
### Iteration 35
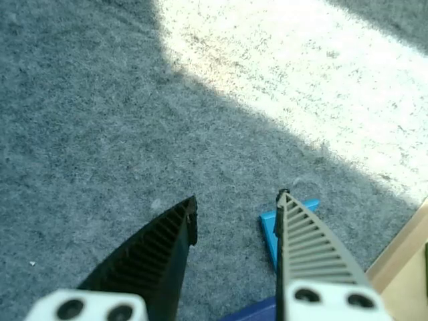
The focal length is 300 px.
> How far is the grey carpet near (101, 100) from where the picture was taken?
about 16.8cm
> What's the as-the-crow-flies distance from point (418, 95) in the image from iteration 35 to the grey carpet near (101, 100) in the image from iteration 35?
about 18.6cm
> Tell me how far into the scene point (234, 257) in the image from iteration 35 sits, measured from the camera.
about 17.5cm

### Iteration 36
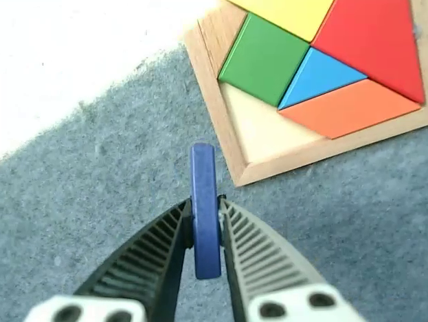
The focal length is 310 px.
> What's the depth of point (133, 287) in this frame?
about 8.3cm

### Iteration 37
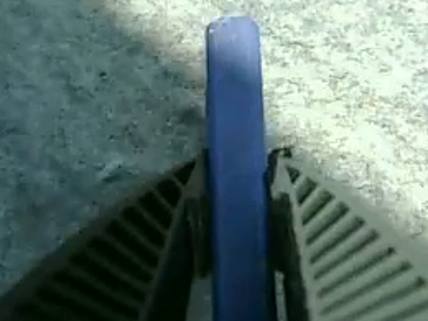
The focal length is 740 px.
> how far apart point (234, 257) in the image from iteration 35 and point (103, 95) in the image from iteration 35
about 11.8cm
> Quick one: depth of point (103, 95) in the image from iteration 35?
about 16.8cm
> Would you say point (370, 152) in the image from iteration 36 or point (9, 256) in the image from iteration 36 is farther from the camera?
point (9, 256) in the image from iteration 36
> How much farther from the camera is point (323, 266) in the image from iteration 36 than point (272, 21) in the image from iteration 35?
3.0cm
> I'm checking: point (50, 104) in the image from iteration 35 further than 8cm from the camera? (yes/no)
yes
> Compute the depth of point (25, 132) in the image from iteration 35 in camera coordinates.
about 16.5cm
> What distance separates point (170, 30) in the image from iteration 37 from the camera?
about 14.3cm
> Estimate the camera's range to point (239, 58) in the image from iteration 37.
about 12.6cm
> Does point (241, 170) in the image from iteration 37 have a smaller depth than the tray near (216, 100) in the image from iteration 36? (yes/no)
yes
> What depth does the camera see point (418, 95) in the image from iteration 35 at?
about 18.2cm
